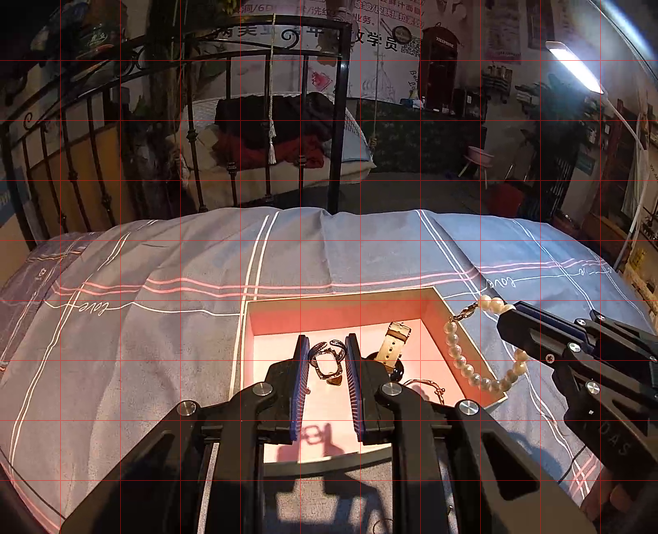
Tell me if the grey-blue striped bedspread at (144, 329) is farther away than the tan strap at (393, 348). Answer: Yes.
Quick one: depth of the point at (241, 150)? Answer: Approximately 1129mm.
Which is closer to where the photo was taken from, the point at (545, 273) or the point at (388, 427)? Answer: The point at (388, 427).
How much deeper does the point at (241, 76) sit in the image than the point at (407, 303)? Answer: Approximately 1364mm.
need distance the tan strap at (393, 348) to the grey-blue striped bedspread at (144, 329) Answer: Approximately 258mm.
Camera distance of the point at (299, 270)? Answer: Approximately 334mm.
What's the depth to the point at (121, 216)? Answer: Approximately 605mm.
